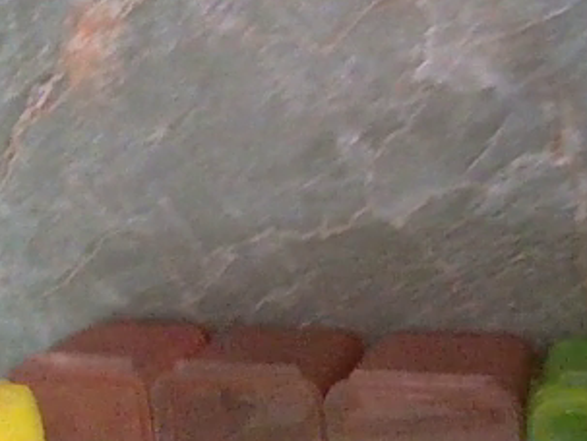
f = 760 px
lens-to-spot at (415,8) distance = 0.114 m
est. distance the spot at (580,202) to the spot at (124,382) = 0.076 m
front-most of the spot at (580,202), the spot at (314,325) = the spot at (580,202)
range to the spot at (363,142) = 0.123 m
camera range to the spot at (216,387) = 0.120 m
